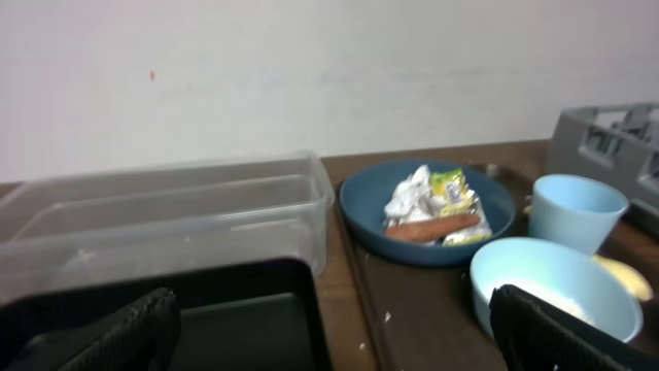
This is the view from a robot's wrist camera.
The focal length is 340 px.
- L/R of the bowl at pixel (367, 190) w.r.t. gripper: Right
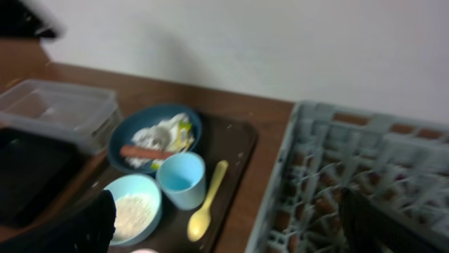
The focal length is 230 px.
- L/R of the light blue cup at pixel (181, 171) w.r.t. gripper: Left
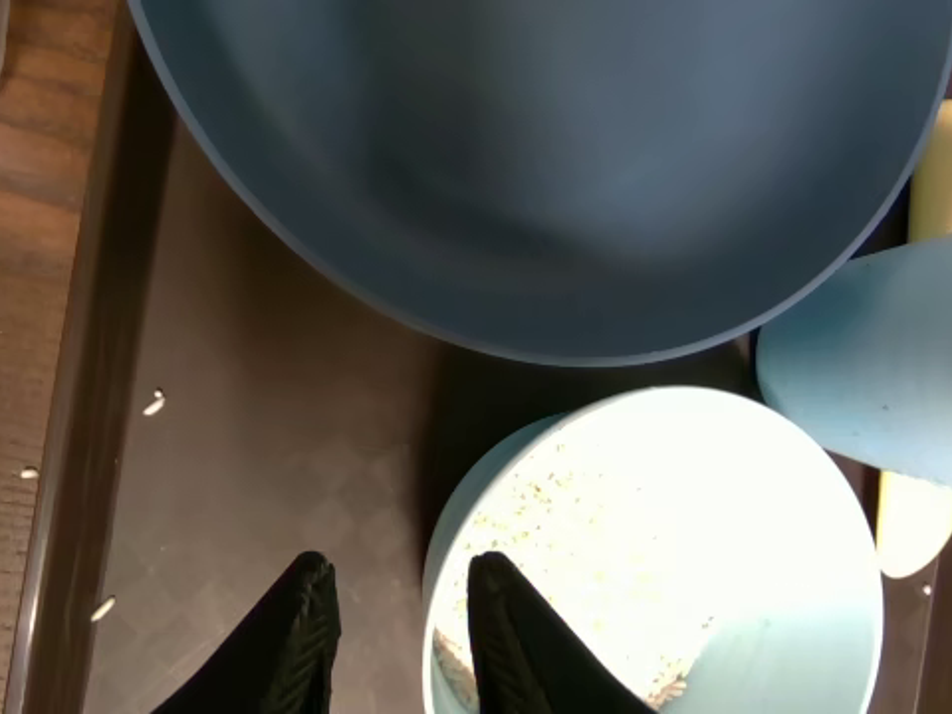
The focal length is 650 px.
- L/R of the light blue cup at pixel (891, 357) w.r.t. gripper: Right
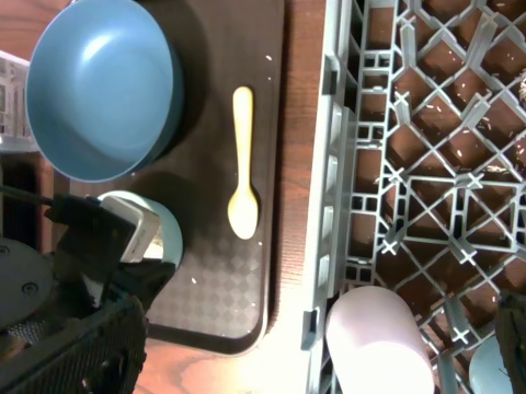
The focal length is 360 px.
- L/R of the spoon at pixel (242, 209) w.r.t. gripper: Left
